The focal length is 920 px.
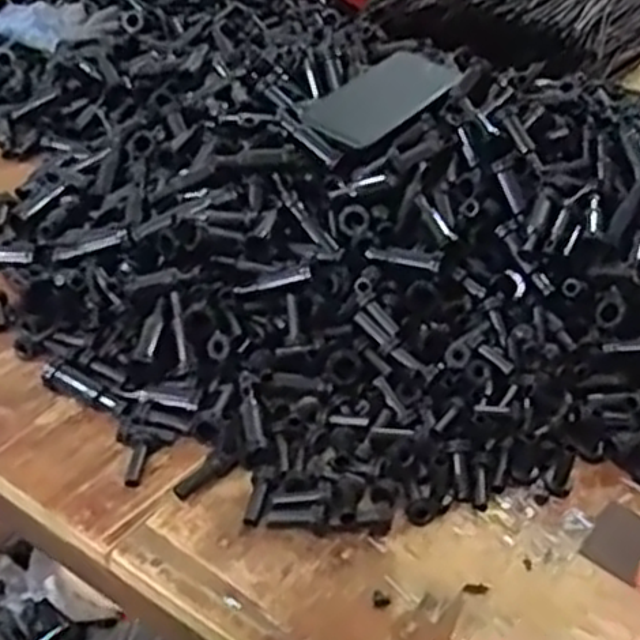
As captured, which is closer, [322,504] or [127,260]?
[322,504]

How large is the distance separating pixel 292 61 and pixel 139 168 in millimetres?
193

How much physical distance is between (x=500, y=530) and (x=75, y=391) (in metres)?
0.306

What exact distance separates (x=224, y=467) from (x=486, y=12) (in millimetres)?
635

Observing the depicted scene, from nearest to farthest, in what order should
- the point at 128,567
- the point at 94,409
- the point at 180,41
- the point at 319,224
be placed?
the point at 128,567, the point at 94,409, the point at 319,224, the point at 180,41

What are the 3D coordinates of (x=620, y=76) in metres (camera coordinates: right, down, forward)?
(0.363, -0.294, 1.086)

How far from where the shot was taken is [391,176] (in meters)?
0.730

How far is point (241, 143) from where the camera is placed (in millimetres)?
771

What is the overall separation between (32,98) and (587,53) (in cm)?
59.5

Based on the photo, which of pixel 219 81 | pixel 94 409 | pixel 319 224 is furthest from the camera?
pixel 219 81

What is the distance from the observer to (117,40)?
0.995 m

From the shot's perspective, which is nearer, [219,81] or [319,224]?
[319,224]

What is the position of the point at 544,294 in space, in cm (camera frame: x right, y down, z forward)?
(16.9, -1.9, 68.8)

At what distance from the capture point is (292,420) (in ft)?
2.062

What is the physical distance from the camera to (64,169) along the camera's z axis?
33.40 inches

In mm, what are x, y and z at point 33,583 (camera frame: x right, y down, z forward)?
(-350, 322, 1161)

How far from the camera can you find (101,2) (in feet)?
3.443

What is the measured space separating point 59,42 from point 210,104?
0.921 feet

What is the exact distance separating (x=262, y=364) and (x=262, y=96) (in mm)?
278

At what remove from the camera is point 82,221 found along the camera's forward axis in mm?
766

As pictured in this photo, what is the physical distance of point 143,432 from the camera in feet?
2.031

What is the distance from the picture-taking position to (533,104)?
0.771 m

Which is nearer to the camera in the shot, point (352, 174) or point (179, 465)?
point (179, 465)
